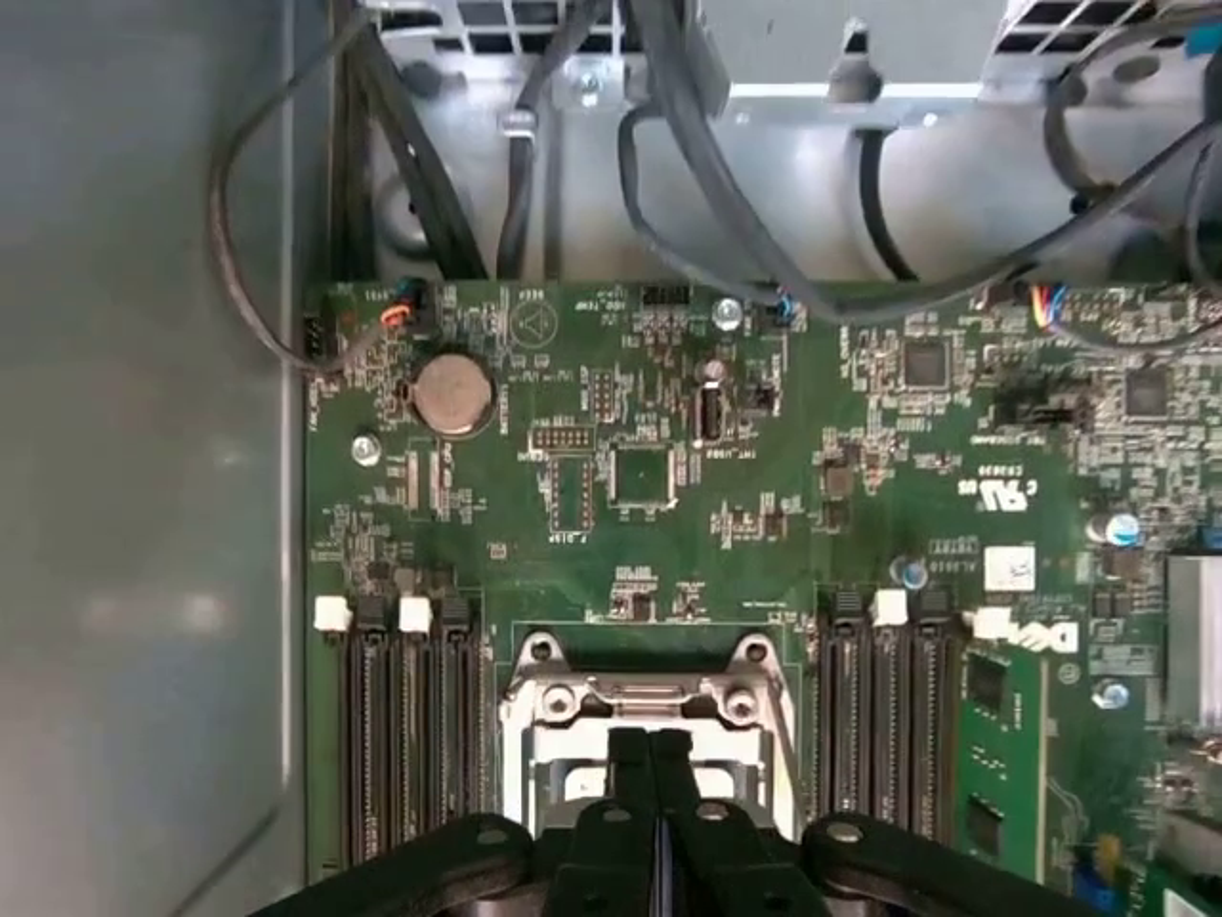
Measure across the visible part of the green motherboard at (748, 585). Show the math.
Physical size ≈ 22.5 cm
Opposite edges: (308, 577), (1165, 593)
Size in pixels = √((1165 - 308)² + (593 - 577)²) = 857 px
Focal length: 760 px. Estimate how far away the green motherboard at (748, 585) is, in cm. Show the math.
Distance = focal length · physical size / size in pixels = 760 · 22.5 / 857 = 20.0 cm
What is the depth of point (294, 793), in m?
0.19
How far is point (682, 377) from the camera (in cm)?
19.8
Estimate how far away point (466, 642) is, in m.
0.19
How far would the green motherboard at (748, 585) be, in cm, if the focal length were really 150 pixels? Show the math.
Distance = focal length · physical size / size in pixels = 150 · 22.5 / 857 = 3.9 cm
